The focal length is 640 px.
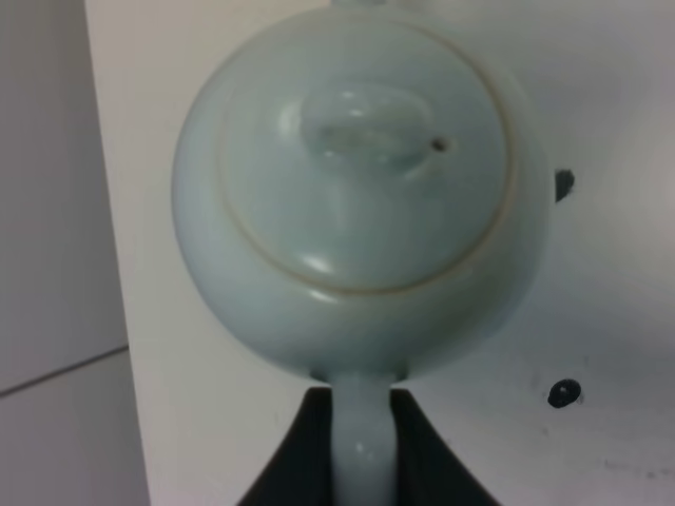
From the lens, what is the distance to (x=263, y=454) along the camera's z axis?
304mm

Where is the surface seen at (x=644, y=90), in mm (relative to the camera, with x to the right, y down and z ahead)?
(94, -50, 199)

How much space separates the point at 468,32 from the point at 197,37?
0.386ft

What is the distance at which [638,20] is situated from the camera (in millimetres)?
197

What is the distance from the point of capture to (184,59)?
0.279 metres

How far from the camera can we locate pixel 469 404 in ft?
0.809

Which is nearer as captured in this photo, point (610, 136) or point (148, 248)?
point (610, 136)

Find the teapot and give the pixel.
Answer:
(359,178)

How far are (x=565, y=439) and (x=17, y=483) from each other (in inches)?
13.74

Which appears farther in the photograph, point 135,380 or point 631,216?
point 135,380

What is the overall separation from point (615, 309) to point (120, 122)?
0.228 metres

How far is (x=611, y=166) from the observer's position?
0.208m

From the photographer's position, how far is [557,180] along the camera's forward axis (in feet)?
0.714

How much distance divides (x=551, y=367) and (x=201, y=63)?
18.6 centimetres

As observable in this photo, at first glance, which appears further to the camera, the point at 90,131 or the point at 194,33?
the point at 90,131

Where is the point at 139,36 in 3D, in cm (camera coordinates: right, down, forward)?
(-8.8, -9.6, 28.8)

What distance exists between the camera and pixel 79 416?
0.444 meters

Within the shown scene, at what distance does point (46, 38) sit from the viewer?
0.400 m
